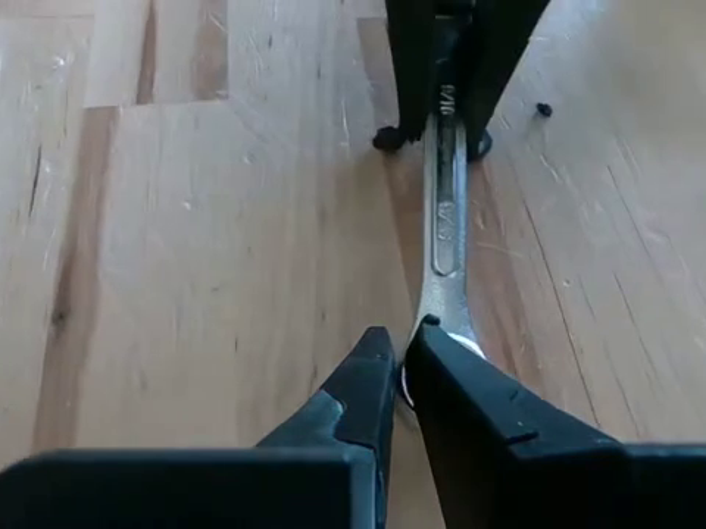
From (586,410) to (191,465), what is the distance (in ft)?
0.286

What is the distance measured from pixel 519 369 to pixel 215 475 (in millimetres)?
79

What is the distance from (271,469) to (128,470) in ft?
0.035

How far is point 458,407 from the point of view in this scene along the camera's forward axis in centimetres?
7.4

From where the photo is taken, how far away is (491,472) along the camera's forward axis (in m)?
0.061

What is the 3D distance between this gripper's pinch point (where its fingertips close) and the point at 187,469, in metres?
0.077

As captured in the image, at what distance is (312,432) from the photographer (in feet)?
0.202

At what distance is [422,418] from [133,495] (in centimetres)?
6.8

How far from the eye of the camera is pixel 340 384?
7.7 cm

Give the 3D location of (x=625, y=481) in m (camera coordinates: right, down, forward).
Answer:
(0.021, 0.017, 0.036)

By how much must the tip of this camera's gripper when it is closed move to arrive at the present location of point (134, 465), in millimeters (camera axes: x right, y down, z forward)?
(-29, -4, -73)

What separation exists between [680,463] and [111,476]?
4.3 centimetres

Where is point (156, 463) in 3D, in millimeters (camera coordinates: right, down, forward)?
(-15, 15, 36)

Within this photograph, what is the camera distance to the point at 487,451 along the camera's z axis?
2.46 inches

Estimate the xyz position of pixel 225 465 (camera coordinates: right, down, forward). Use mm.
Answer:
(-9, 15, 36)

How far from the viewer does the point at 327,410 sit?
6.8 cm

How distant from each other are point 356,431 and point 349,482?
0.086 ft

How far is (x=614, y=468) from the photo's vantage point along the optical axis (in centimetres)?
3.6

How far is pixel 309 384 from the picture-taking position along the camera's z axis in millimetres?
89

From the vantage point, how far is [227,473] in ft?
0.117
